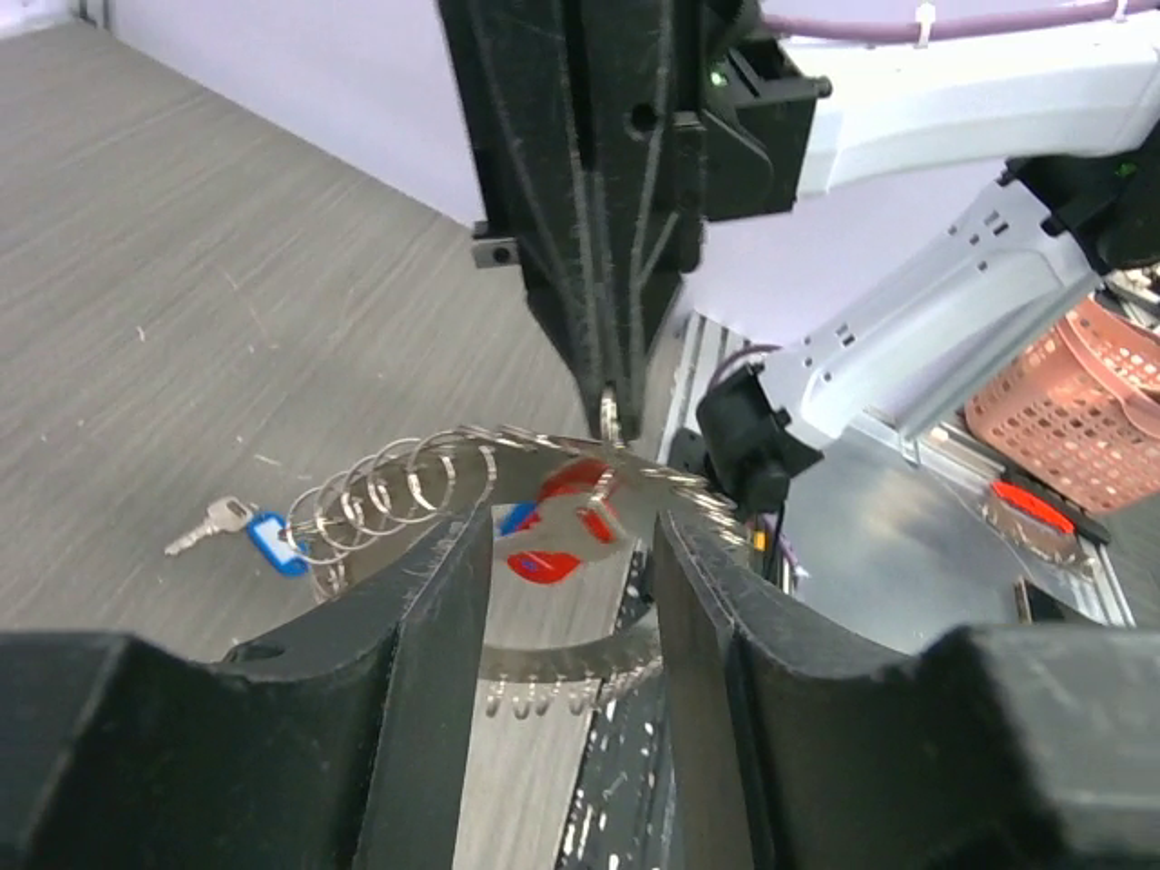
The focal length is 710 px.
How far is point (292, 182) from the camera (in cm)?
68.7
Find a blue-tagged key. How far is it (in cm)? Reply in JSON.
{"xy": [267, 526], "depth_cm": 44.5}
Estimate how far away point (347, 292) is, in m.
0.619
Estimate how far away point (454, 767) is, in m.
0.105
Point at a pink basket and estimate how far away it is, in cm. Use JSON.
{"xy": [1070, 412], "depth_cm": 84.5}
